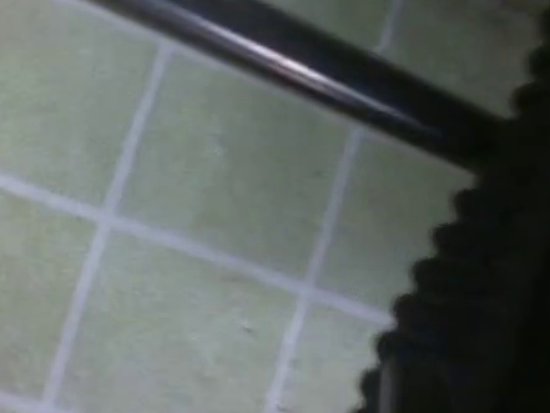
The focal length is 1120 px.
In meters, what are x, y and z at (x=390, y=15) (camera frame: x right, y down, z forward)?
(0.027, -0.044, 0.258)

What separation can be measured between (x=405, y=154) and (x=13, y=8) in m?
0.094

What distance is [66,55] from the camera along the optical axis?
0.227 m

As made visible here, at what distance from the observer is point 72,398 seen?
0.225 m

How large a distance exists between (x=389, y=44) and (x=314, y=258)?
53mm

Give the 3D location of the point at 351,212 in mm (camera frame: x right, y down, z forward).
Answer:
(17, 1, 252)

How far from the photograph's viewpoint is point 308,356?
24.6 centimetres

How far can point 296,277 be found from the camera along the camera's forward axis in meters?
0.246

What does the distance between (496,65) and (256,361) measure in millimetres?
92

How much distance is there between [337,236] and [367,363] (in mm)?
29

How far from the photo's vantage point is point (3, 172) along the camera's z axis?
8.70 inches

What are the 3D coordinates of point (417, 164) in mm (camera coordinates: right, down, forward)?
(33, -10, 259)

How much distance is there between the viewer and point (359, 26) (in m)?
0.254

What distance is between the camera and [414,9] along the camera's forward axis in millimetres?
260

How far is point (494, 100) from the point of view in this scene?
0.882 ft

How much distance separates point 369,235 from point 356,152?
19 mm

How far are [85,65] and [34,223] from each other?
1.34 inches

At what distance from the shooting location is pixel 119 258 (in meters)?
0.230
